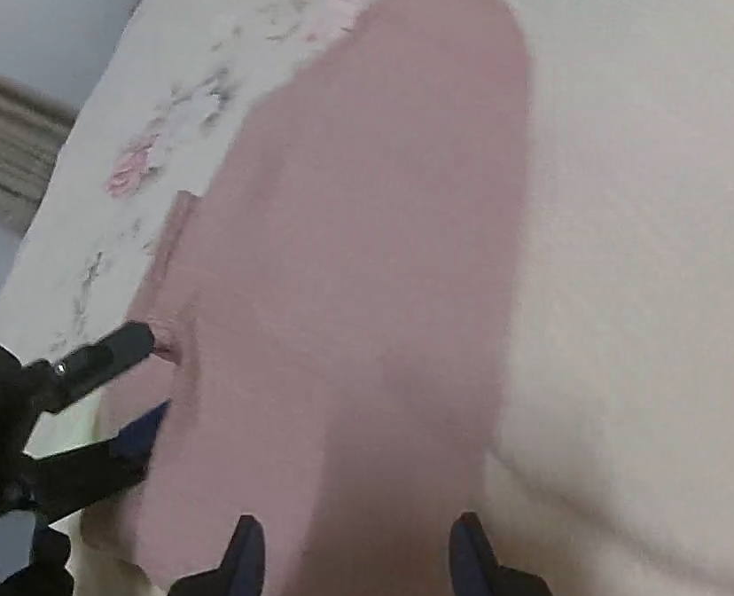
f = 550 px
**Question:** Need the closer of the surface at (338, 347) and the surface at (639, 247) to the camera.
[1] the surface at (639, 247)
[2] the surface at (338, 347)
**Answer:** 1

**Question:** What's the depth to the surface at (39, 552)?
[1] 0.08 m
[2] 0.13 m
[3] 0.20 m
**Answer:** 3

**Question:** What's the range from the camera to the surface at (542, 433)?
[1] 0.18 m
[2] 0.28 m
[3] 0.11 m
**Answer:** 1

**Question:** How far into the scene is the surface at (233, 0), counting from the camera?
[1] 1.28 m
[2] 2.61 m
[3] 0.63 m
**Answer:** 3

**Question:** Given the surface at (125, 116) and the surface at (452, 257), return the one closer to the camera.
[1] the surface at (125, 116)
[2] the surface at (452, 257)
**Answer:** 2

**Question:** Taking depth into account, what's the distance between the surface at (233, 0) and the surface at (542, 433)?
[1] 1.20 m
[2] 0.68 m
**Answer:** 2

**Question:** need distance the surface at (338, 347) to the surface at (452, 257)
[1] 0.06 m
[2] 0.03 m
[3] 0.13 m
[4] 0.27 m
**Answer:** 1

